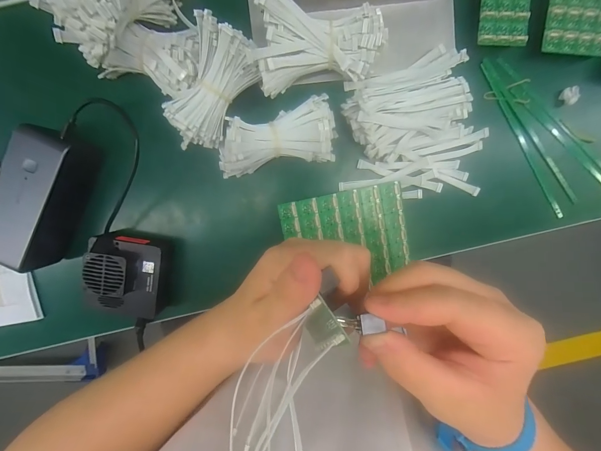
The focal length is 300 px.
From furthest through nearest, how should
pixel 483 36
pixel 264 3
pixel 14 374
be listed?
pixel 14 374 → pixel 483 36 → pixel 264 3

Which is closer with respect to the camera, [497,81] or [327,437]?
[327,437]

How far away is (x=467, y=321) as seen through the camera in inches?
5.97

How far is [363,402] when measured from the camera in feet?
0.748

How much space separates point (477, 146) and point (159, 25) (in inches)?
13.14

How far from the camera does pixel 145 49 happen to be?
0.856 feet

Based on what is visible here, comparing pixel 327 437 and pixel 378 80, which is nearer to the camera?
pixel 327 437

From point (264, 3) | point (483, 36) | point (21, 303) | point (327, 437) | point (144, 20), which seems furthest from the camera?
point (21, 303)

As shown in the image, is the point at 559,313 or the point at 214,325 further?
the point at 559,313

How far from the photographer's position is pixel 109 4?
215mm

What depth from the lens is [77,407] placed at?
0.806 feet

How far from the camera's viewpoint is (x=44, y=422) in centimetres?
24.6

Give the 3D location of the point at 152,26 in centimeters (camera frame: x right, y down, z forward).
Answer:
(-13.4, -18.1, 27.0)

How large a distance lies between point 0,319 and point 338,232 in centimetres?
39.0

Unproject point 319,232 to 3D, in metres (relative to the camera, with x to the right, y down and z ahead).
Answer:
(0.020, 0.007, 0.306)

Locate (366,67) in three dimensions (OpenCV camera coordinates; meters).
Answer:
(0.061, -0.144, 0.269)

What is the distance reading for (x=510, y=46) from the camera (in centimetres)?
28.9

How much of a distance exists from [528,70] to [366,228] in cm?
23.2

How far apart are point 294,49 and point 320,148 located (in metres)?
0.086

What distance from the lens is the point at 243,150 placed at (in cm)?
26.3

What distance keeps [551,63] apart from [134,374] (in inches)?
19.18

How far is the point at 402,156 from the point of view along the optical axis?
0.310m

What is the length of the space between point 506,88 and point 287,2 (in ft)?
0.785
